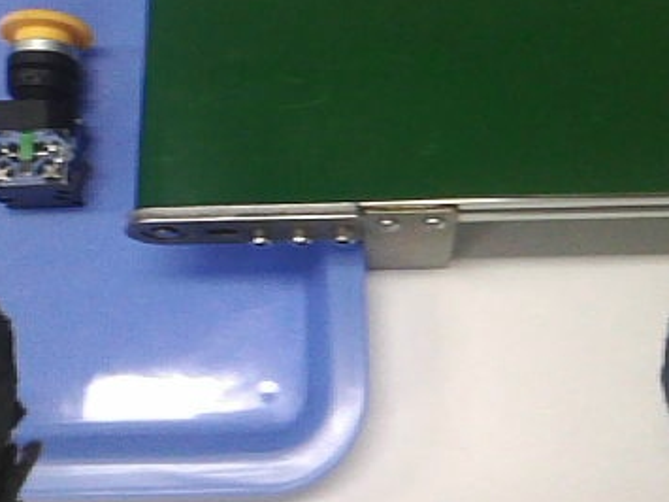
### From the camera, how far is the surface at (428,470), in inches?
Estimated at 13.9 inches.

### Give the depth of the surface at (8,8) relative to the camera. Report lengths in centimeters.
That's 41.6 centimeters.

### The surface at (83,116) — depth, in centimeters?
39.7 centimeters, roughly.

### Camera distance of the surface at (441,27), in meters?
Close to 0.331 meters.

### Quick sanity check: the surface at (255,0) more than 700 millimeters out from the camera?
no

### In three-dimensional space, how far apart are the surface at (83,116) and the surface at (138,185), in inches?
Just about 3.7 inches.

